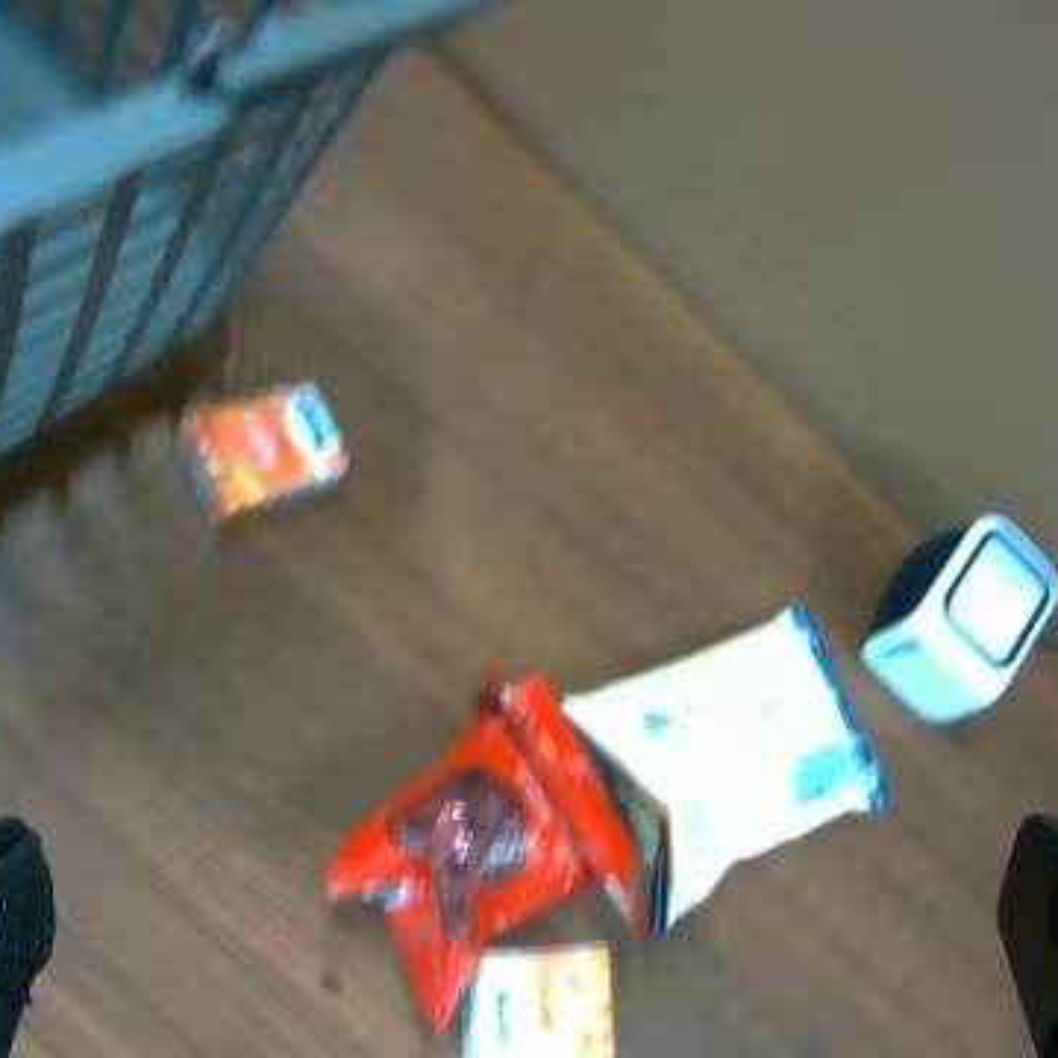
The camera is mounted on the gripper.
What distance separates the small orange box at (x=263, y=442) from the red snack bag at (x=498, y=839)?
22.9 centimetres

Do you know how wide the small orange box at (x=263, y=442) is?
7.7 centimetres

